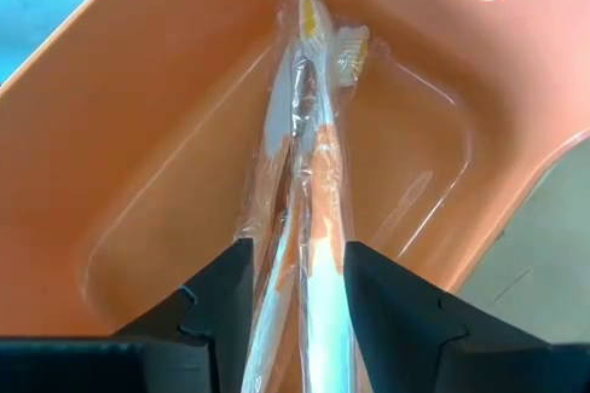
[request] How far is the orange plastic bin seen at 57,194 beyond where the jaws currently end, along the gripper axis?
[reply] About 39 mm.
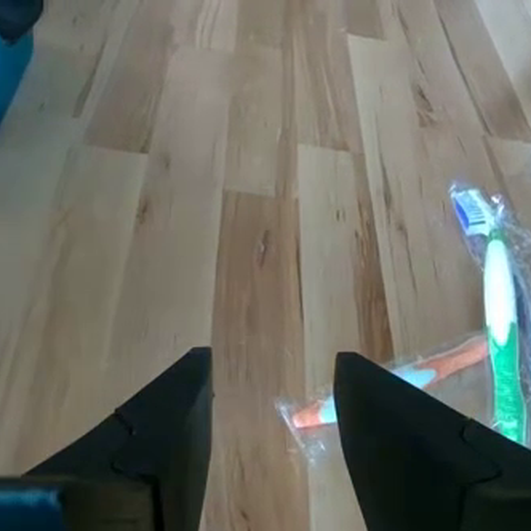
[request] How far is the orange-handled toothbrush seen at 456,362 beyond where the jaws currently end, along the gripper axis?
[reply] About 131 mm.
